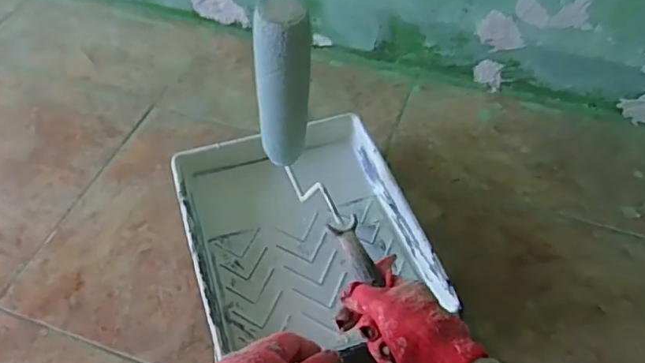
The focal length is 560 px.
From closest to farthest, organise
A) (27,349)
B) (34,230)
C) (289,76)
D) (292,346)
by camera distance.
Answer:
(292,346) → (289,76) → (27,349) → (34,230)

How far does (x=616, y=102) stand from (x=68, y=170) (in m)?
0.892

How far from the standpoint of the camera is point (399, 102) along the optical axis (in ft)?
3.159

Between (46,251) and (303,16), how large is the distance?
0.512 m

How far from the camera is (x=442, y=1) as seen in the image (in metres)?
0.915

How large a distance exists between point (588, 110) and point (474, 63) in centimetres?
20.7

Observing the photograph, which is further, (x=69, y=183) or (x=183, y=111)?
(x=183, y=111)

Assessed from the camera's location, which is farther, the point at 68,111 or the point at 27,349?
the point at 68,111

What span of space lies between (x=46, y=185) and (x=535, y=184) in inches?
29.21

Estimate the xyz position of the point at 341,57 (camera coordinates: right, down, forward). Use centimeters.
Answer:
(3.4, -22.9, 104.0)

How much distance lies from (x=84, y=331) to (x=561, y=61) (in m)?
0.818

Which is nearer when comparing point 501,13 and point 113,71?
point 501,13

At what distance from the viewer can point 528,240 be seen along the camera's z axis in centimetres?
80.4

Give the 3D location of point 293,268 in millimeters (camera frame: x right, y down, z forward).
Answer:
(-37, 113, 721)

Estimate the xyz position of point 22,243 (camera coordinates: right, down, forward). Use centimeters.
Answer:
(-42.0, 8.7, 77.5)

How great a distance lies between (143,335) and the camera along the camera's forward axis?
0.690 meters

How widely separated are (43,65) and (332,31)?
0.533 meters

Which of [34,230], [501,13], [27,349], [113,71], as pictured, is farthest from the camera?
[113,71]

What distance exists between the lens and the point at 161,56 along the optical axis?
3.429 feet

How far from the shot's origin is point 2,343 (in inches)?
26.92

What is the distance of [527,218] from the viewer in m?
0.821

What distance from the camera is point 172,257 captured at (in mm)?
761

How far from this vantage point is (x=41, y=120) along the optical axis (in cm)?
92.5
